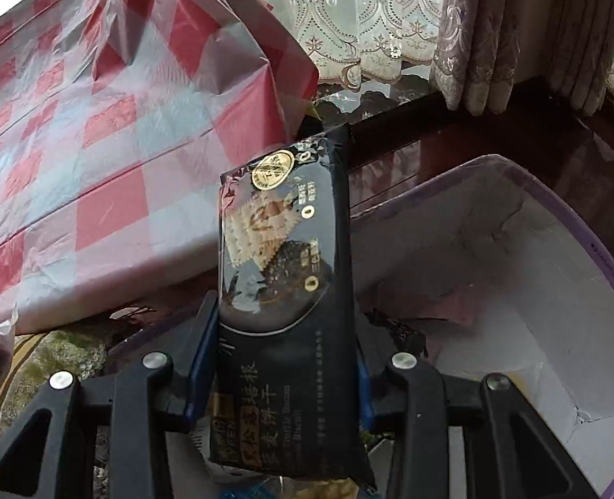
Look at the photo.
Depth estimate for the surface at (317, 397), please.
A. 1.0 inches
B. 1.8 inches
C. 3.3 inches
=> C
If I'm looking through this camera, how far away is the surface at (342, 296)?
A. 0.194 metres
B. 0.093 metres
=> B
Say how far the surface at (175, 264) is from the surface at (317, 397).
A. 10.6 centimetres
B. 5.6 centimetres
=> A
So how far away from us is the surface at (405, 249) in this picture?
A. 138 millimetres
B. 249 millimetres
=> B
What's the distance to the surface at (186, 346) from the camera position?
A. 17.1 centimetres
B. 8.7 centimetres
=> B
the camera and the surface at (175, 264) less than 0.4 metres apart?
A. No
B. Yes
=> B
